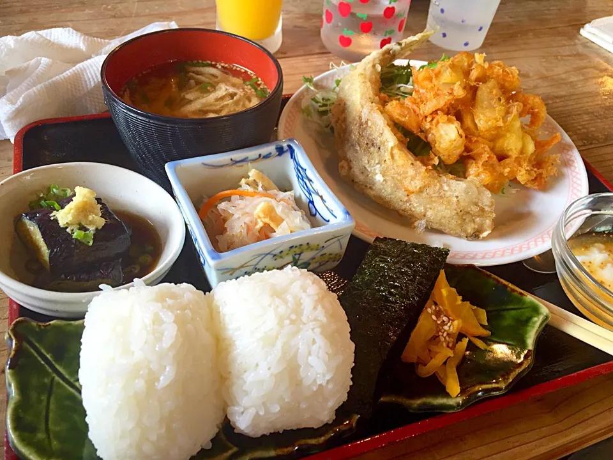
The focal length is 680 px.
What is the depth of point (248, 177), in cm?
42.0
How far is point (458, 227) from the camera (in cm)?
44.2
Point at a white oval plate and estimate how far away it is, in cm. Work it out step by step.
Location: (511, 209)
Edge pixels: (278, 135), (554, 222)
Size in the image = √((554 − 278)² + (222 − 135)²) = 289 px
Physical size ≈ 20.1 cm
Distance = focal length × physical size ÷ size in the image = 680 × 20.1 ÷ 289 = 47.3 cm
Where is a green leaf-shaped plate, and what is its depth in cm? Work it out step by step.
Location: (477, 362)
Edge pixels: (418, 411), (525, 294)
Size in the image = √((525 − 418)² + (411 − 294)²) = 159 px
Physical size ≈ 8.7 cm
Distance = focal length × physical size ÷ size in the image = 680 × 8.7 ÷ 159 = 37.2 cm
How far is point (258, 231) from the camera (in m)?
0.395
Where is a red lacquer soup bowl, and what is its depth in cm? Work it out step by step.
Location: (188, 132)
Edge pixels: (108, 107), (282, 87)
Size in the image = √((282 − 108)² + (107 − 87)²) = 175 px
Physical size ≈ 10.7 cm
Distance = focal length × physical size ÷ size in the image = 680 × 10.7 ÷ 175 = 41.6 cm
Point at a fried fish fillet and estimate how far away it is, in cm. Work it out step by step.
Location: (395, 160)
Edge pixels: (343, 78), (462, 237)
Size in the image = √((462 − 343)² + (237 − 78)²) = 199 px
Physical size ≈ 13.1 cm
Distance = focal length × physical size ÷ size in the image = 680 × 13.1 ÷ 199 = 44.8 cm
